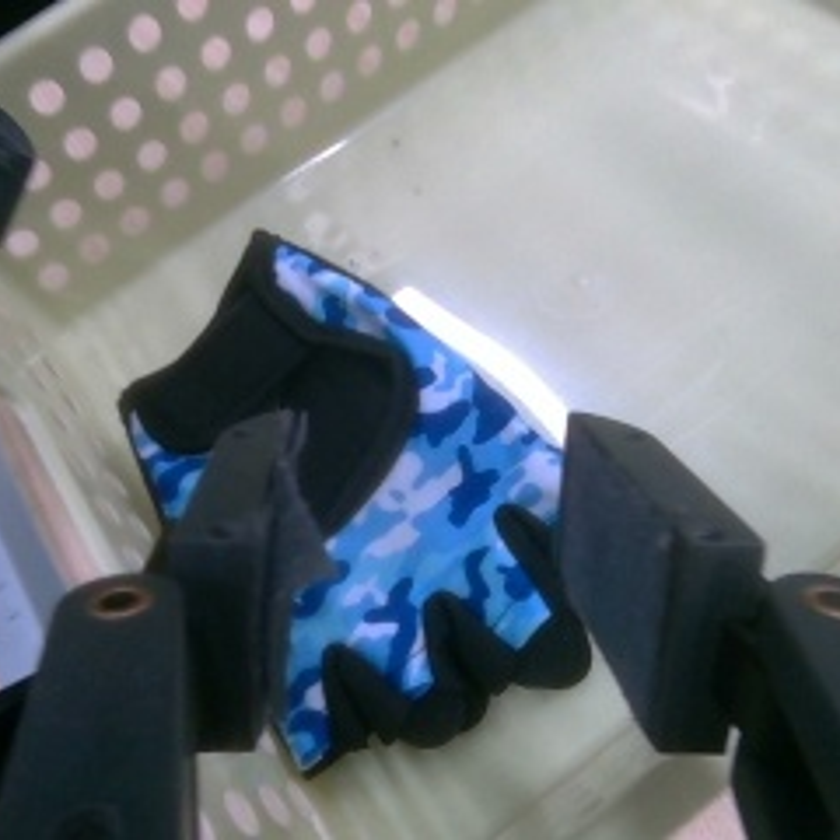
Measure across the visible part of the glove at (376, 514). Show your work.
Actual size ≈ 11.9 cm
Opposite edges: (242, 266), (482, 709)
Size in the image = √((482 − 242)² + (709 − 266)²) = 504 px
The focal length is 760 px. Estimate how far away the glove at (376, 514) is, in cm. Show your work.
Distance = focal length × actual size ÷ size in the image = 760 × 11.9 ÷ 504 = 17.9 cm
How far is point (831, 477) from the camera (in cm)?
18.0
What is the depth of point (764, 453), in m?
0.186
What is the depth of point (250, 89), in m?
0.224
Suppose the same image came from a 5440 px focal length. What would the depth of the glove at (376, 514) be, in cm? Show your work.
Distance = focal length × actual size ÷ size in the image = 5440 × 11.9 ÷ 504 = 128.4 cm
